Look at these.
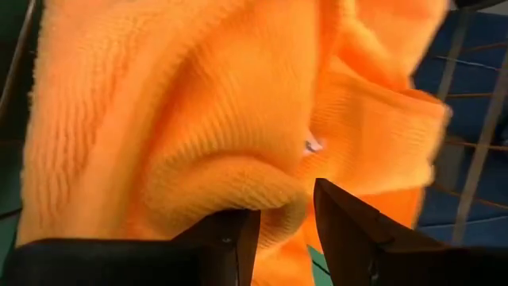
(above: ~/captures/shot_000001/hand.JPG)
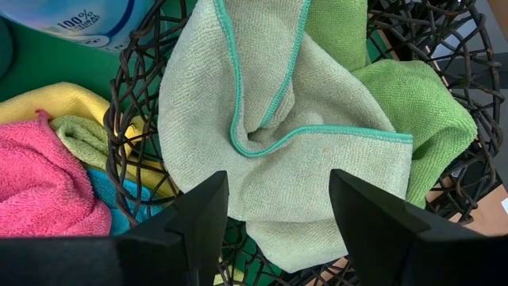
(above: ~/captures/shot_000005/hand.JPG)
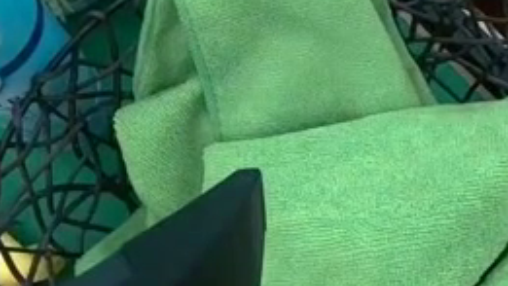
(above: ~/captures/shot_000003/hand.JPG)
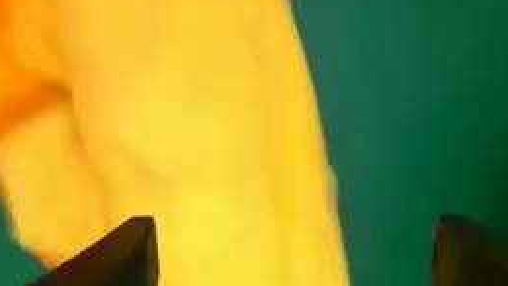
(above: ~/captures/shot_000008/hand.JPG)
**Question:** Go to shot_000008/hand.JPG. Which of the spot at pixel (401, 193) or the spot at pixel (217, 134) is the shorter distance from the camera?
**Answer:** The spot at pixel (217, 134)

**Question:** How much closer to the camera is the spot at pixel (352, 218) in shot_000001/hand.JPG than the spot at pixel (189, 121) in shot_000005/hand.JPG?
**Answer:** 97 millimeters

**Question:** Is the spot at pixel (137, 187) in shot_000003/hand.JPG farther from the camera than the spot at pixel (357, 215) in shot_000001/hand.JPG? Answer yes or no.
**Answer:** Yes

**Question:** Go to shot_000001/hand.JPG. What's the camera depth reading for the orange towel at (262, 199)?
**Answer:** About 81 millimeters

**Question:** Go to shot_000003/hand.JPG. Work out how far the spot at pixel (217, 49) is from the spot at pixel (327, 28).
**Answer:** About 55 millimeters

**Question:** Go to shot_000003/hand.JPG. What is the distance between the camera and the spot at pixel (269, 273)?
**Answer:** About 294 millimeters

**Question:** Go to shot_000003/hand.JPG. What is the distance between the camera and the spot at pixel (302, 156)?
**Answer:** About 311 millimeters

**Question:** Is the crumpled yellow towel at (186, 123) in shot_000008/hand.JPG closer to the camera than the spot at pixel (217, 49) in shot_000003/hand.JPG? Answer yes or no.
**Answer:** Yes

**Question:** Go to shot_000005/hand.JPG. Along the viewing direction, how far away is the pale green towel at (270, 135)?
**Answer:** About 219 millimeters

